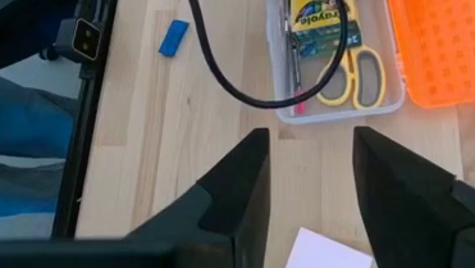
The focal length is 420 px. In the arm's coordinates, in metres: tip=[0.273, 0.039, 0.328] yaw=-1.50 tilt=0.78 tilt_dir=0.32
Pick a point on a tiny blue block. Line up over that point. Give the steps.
Tiny blue block: pixel (177, 31)
Where the gripper would land: (365, 220)
Gap right in the picture: about -0.216 m
Gap up in the picture: about 0.227 m
Picture right, in the arm's axes = (cos(yaw), sin(yaw)) = (cos(-1.50), sin(-1.50)) = (0.071, -0.997)
Picture up, in the arm's axes = (-sin(yaw), cos(yaw)) = (0.997, 0.071)
Move = gap right * picture right + gap up * picture up = -0.216 * (0.071, -0.997) + 0.227 * (0.997, 0.071) = (0.211, 0.231) m
Target = tip + move = (0.273, 0.039) + (0.211, 0.231) = (0.484, 0.270) m
Length of the move = sqrt(0.211^2 + 0.231^2) = 0.313 m
Lined up to begin with (within 0.02 m)? 0.313 >= 0.02, so no
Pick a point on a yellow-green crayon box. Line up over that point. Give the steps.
Yellow-green crayon box: pixel (313, 8)
Where the gripper would land: (365, 220)
Gap right in the picture: about -0.039 m
Gap up in the picture: about 0.218 m
Picture right, in the arm's axes = (cos(yaw), sin(yaw)) = (cos(-1.50), sin(-1.50)) = (0.071, -0.997)
Picture up, in the arm's axes = (-sin(yaw), cos(yaw)) = (0.997, 0.071)
Move = gap right * picture right + gap up * picture up = -0.039 * (0.071, -0.997) + 0.218 * (0.997, 0.071) = (0.215, 0.054) m
Target = tip + move = (0.273, 0.039) + (0.215, 0.054) = (0.488, 0.093) m
Length of the move = sqrt(0.215^2 + 0.054^2) = 0.222 m
Lined up to begin with (within 0.02 m)? 0.222 >= 0.02, so no
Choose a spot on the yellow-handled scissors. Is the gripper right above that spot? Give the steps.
Yellow-handled scissors: pixel (359, 78)
Where the gripper would land: (365, 220)
Gap right in the picture: about 0.004 m
Gap up in the picture: about 0.145 m
Picture right, in the arm's axes = (cos(yaw), sin(yaw)) = (cos(-1.50), sin(-1.50)) = (0.071, -0.997)
Picture up, in the arm's axes = (-sin(yaw), cos(yaw)) = (0.997, 0.071)
Move = gap right * picture right + gap up * picture up = 0.004 * (0.071, -0.997) + 0.145 * (0.997, 0.071) = (0.145, 0.006) m
Target = tip + move = (0.273, 0.039) + (0.145, 0.006) = (0.418, 0.045) m
Length of the move = sqrt(0.145^2 + 0.006^2) = 0.145 m
Lined up (within 0.02 m)? 0.145 >= 0.02, so no
